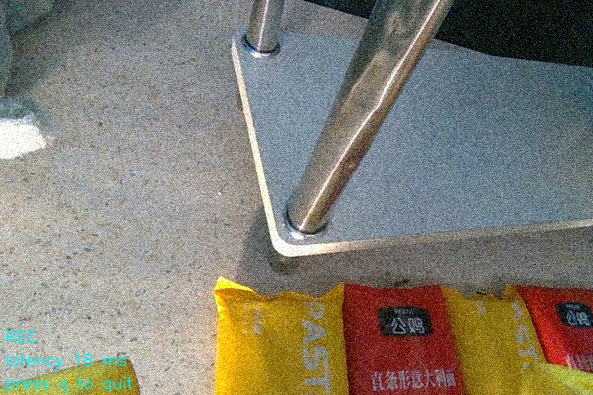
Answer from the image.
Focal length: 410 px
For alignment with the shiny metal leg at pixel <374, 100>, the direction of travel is right.
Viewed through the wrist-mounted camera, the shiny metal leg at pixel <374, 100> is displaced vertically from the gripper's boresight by 0.049 metres up.
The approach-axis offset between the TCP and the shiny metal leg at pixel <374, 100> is 0.095 metres.
